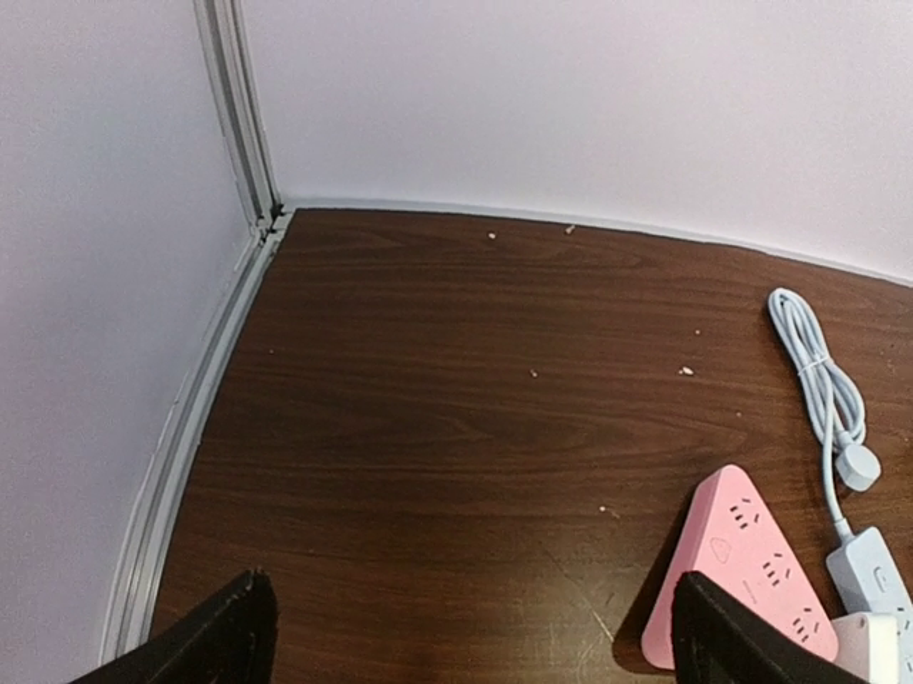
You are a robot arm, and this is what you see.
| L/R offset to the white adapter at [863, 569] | right 269 millimeters |
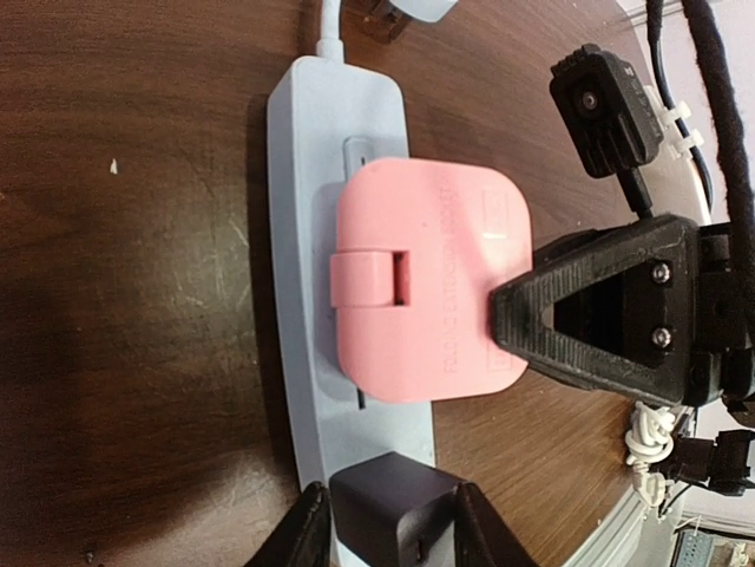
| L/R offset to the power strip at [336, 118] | left 18 millimeters |
